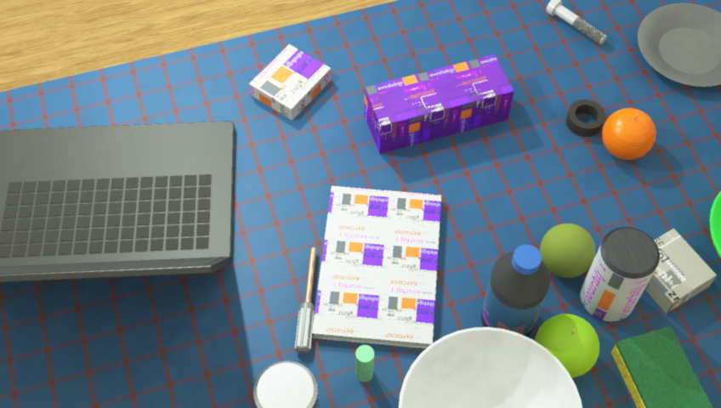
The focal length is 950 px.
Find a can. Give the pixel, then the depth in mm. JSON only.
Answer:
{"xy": [619, 274], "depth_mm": 1048}

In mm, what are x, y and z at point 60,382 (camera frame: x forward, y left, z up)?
(1104, 350, -208)

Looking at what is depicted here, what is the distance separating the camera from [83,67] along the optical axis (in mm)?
2334

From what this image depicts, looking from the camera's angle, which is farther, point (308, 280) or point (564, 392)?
point (308, 280)

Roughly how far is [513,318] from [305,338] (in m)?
0.243

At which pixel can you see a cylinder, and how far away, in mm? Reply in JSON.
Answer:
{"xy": [365, 363], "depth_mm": 1057}

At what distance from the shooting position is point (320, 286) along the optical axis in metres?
1.154

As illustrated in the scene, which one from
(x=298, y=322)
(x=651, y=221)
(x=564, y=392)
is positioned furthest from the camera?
(x=651, y=221)

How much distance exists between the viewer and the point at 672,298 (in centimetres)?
112.9

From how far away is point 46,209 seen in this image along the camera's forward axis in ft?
3.981

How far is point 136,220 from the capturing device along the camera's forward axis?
3.957ft

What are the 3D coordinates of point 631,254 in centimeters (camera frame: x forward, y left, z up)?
(105.7, -30.3, -5.7)

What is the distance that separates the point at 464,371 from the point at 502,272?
132 millimetres

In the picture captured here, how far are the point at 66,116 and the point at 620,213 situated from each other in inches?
29.89

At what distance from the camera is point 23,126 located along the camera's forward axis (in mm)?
1299

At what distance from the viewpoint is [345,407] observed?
108.9 cm

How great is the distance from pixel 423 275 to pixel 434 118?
0.718ft

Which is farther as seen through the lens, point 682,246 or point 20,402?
point 682,246

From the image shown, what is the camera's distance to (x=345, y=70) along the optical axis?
1353mm
